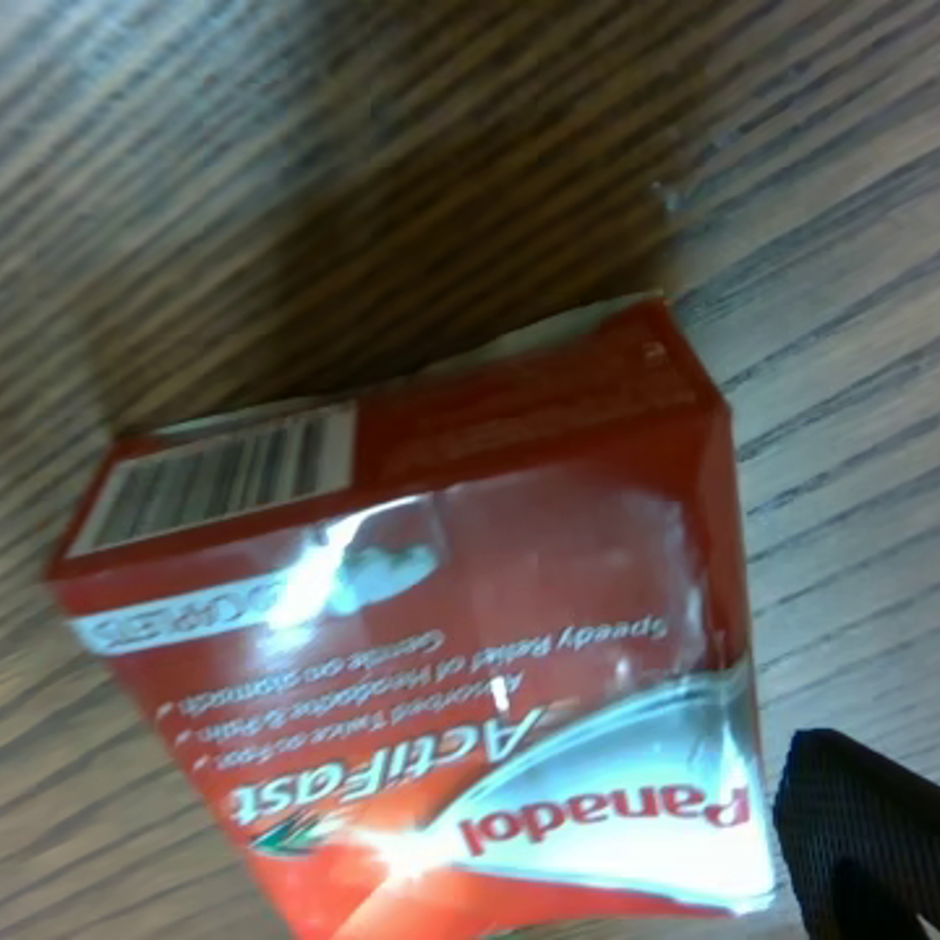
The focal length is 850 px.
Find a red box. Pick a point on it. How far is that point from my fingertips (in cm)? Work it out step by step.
Where the fingertips would meet: at (361, 777), depth: about 9.5 cm
Red box: at (403, 596), depth: about 8.8 cm
Forward = object depth - fingertip depth = 8.8 - 9.5 = -0.7 cm
Right of the fingertips: about 0.4 cm
Down from the fingertips: about -2.1 cm
Distance = sqrt(forward^2 + right^2 + down^2) = sqrt((-0.7)^2 + 0.4^2 + (-2.1)^2) = 2.2 cm
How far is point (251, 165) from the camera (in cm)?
9.1
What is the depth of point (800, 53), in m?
0.085
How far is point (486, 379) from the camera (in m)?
0.094
